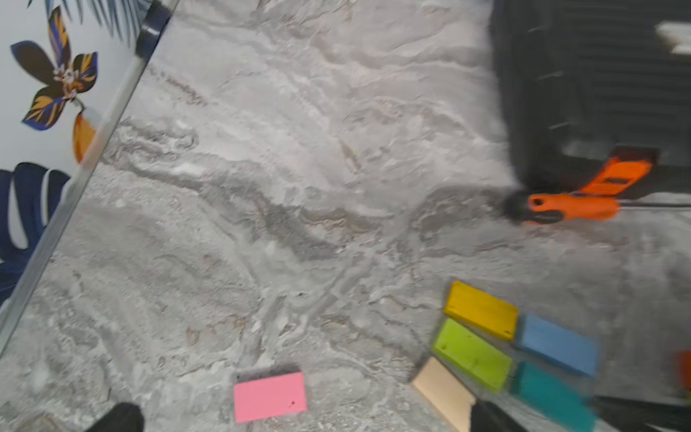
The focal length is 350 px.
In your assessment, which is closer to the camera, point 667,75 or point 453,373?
point 453,373

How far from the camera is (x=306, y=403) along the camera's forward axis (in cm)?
28.6

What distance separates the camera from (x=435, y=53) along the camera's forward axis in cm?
49.9

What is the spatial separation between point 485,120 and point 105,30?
49.9cm

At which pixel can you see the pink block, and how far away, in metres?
[270,396], 0.284 metres

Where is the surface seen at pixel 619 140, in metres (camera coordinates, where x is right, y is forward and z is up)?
(0.247, 0.349, 0.063)

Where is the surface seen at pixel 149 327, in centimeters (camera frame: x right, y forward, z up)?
(-19.0, 31.1, -10.1)

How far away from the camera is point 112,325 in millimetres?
308

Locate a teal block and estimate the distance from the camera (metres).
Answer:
[552,399], 0.312 metres

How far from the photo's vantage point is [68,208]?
0.351 m

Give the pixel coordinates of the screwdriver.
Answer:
(568, 206)

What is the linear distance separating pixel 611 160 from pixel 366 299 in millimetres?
258

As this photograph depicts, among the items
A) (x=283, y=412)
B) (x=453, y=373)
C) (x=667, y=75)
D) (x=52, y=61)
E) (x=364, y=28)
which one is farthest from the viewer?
(x=364, y=28)

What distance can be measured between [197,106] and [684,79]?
0.528 m

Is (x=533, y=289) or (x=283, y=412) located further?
(x=533, y=289)

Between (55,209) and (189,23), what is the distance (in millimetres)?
304

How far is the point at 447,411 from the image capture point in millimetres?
310

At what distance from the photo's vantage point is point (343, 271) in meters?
0.353

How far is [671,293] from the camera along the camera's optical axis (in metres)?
0.378

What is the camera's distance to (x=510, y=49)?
1.414 ft
